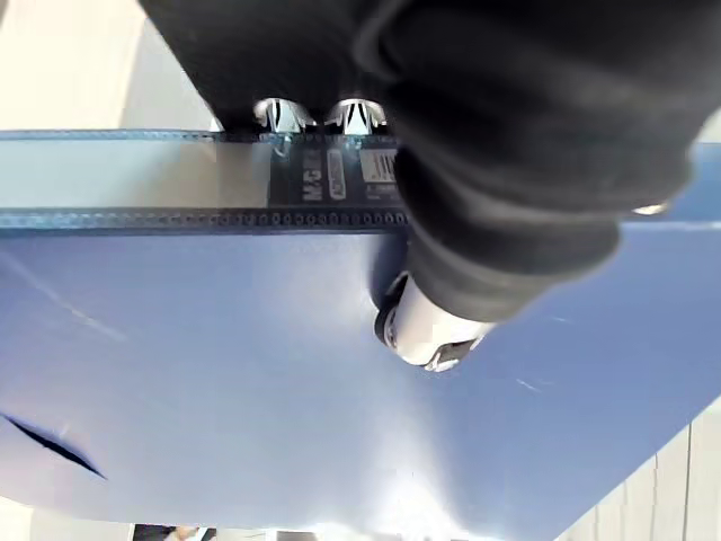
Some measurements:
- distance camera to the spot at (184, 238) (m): 0.086
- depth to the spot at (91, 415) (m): 0.134
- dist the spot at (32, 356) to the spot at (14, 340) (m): 0.009
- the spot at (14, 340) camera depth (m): 0.100
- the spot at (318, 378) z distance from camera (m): 0.118
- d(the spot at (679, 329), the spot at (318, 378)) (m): 0.131
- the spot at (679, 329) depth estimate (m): 0.123
